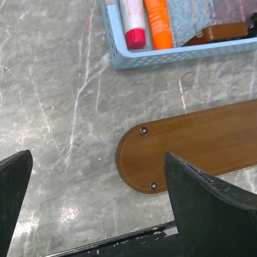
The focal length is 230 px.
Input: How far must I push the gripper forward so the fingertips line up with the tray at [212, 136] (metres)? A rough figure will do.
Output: 0.13 m
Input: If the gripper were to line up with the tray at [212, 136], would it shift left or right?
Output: Right
